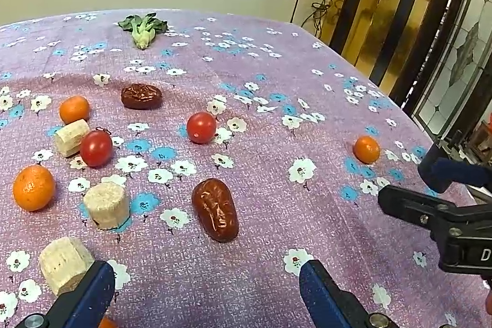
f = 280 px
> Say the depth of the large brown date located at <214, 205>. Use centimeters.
19.4 cm.
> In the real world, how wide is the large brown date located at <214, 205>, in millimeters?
27 mm.
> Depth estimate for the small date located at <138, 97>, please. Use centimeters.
28.2 cm.
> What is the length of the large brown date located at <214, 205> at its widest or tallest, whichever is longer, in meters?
0.046 m.
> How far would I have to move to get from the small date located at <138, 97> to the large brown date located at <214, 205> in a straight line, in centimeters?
16.1 cm.
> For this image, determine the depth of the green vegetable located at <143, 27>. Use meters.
0.445 m.
